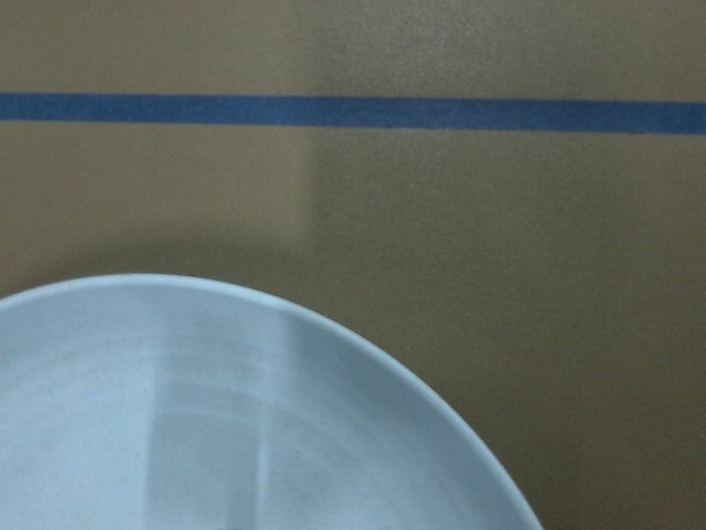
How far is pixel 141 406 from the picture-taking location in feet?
0.50

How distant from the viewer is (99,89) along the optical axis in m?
0.17

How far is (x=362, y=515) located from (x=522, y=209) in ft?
0.33

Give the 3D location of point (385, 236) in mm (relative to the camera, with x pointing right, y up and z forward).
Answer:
(10, 8, 158)

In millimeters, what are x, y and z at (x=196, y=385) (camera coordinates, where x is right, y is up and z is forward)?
(-47, -36, 151)

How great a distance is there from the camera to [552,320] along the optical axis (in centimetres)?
15.1

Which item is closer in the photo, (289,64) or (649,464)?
(649,464)

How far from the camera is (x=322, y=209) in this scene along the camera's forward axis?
16.1cm

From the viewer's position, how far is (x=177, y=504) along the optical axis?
0.497ft

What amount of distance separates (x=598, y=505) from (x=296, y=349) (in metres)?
0.10

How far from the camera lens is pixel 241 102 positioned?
16.7 cm

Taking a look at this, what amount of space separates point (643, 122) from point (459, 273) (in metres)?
0.07

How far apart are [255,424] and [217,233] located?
0.06 meters

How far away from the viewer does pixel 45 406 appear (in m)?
0.15

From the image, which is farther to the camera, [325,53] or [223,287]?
[325,53]

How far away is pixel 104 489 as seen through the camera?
0.15 meters

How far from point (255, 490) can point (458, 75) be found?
0.14m

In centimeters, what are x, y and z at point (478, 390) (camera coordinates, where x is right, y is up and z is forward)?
(3.7, -3.7, 15.1)

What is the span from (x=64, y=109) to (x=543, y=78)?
0.517 feet

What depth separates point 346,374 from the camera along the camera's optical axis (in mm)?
142
